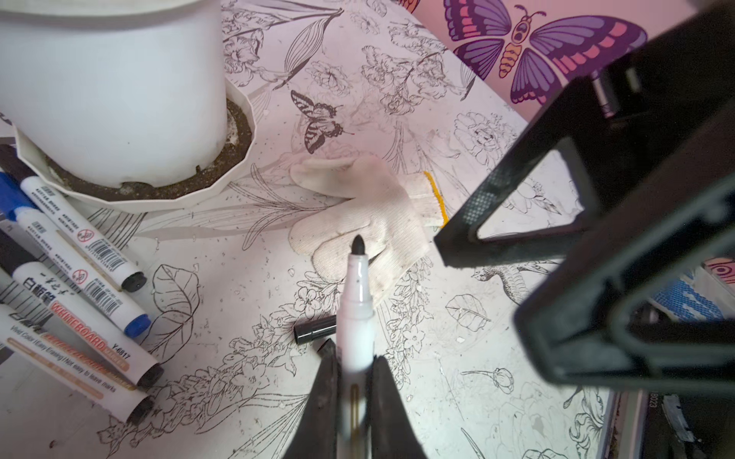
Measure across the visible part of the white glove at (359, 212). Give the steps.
Physical size ≈ 11.6 cm
Opposite edges: (328, 279), (383, 161)
Apparent size = √((383 − 328)² + (279 − 161)²) = 130 px
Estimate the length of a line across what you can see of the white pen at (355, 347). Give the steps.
Physical size ≈ 1.2 cm
Opposite edges: (337, 347), (374, 347)
Apparent size = 374 − 337 = 37 px
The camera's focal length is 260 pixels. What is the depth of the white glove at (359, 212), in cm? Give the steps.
Depth = focal length × physical size / apparent size = 260 × 11.6 / 130 = 23.2 cm
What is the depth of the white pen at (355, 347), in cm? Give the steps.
Depth = focal length × physical size / apparent size = 260 × 1.2 / 37 = 8.4 cm
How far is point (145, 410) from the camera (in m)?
0.148
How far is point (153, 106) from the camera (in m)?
0.153
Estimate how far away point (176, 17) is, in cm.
12.7
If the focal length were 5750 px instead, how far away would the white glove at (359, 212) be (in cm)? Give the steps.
Depth = focal length × physical size / apparent size = 5750 × 11.6 / 130 = 513.1 cm
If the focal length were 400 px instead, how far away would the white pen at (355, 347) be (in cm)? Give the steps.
Depth = focal length × physical size / apparent size = 400 × 1.2 / 37 = 13.0 cm
